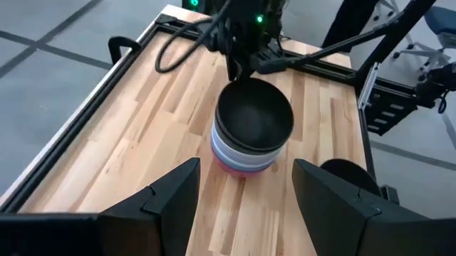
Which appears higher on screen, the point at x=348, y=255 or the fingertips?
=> the fingertips
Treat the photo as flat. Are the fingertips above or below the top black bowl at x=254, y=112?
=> below
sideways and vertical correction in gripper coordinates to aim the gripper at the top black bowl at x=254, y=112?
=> 0.033m right / 0.059m down
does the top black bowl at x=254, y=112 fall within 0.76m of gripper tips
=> yes
